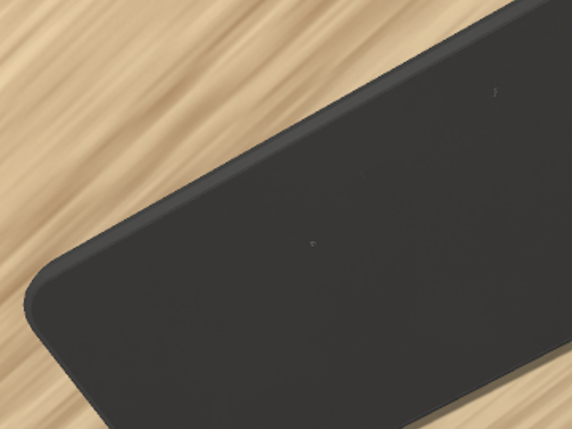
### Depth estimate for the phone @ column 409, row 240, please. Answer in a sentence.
The depth of the phone @ column 409, row 240 is 159 mm.

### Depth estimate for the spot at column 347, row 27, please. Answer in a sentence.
The depth of the spot at column 347, row 27 is 155 mm.

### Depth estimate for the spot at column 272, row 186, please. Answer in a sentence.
The depth of the spot at column 272, row 186 is 156 mm.

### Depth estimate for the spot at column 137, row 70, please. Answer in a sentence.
The depth of the spot at column 137, row 70 is 158 mm.

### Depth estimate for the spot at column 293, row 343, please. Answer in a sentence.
The depth of the spot at column 293, row 343 is 167 mm.

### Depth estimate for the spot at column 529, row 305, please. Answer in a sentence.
The depth of the spot at column 529, row 305 is 163 mm.

